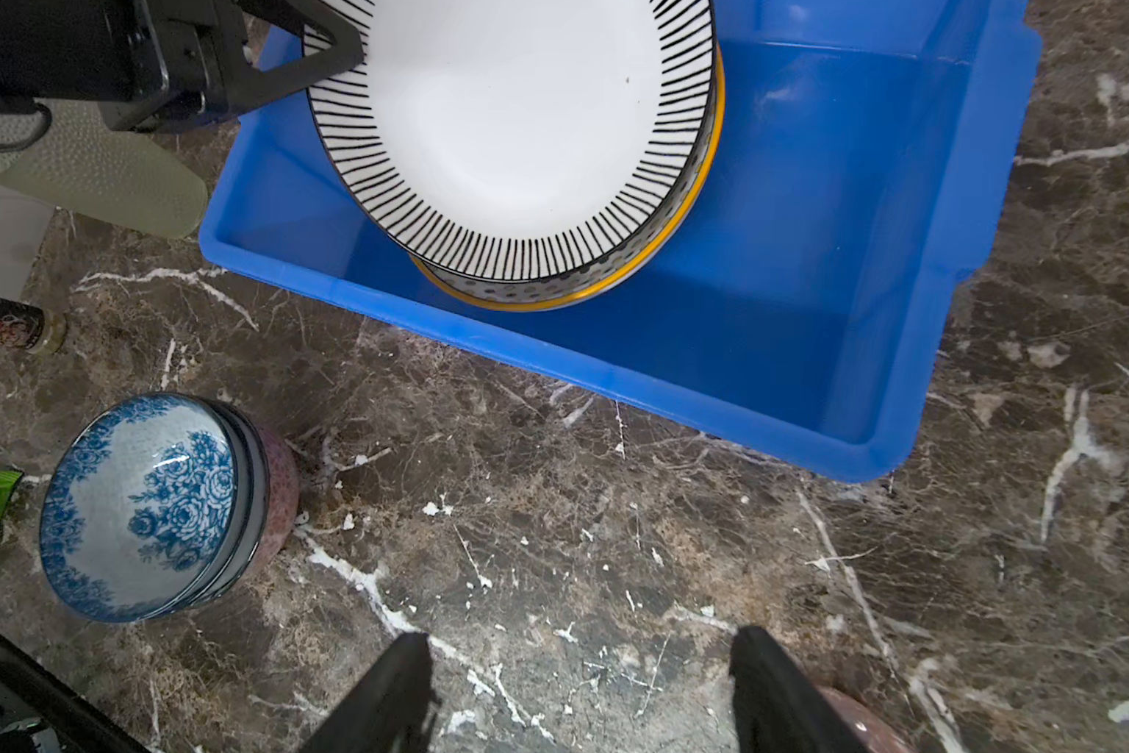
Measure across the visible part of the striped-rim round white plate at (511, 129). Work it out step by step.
Real size ≈ 20.2 cm
Edges: (312, 110), (709, 110)
Size in the image = 709 - 312 = 397 px
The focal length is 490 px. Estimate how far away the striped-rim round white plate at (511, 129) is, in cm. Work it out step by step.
Depth = focal length × real size / size in the image = 490 × 20.2 / 397 = 24.9 cm
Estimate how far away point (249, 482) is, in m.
0.28
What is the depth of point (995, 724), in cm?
22.3
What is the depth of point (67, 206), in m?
0.36
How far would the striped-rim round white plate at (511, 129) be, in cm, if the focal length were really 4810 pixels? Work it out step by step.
Depth = focal length × real size / size in the image = 4810 × 20.2 / 397 = 244.7 cm
